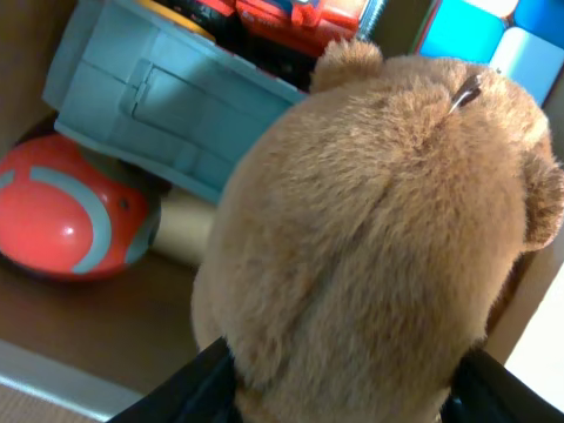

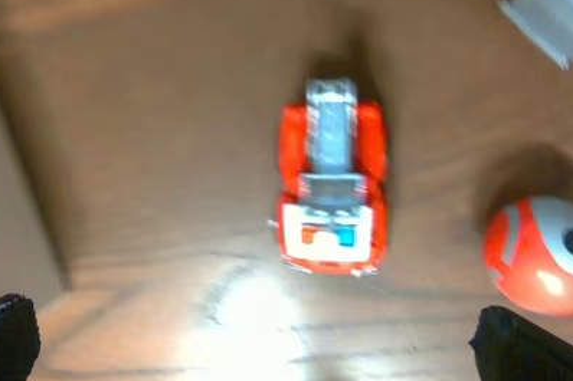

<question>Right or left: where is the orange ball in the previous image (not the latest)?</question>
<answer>Left.</answer>
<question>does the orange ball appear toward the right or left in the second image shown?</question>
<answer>Right.</answer>
